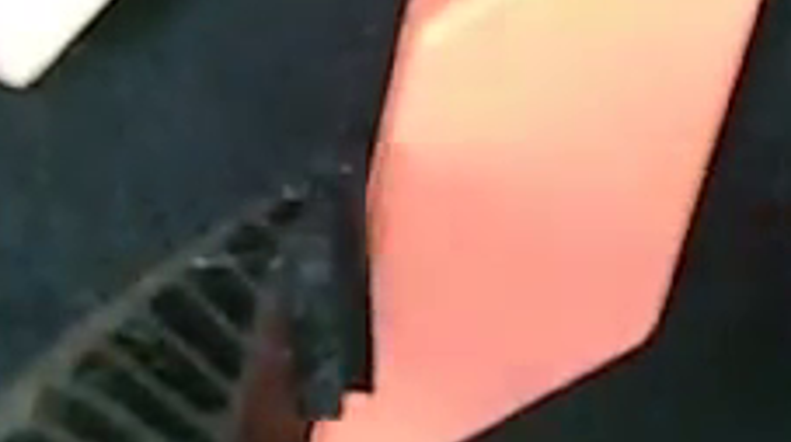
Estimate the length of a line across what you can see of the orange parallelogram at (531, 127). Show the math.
Real size: about 2.7 cm
Opposite edges: (389, 80), (703, 184)
Size in pixels = sqrt((703 - 389)^2 + (184 - 80)^2) = 331 px
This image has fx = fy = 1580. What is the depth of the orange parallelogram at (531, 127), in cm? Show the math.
Depth = focal length * real size / size in pixels = 1580 * 2.7 / 331 = 12.9 cm
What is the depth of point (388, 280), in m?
0.129
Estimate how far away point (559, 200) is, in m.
0.126
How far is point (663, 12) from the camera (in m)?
0.122
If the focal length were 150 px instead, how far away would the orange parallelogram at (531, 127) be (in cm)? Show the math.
Depth = focal length * real size / size in pixels = 150 * 2.7 / 331 = 1.2 cm
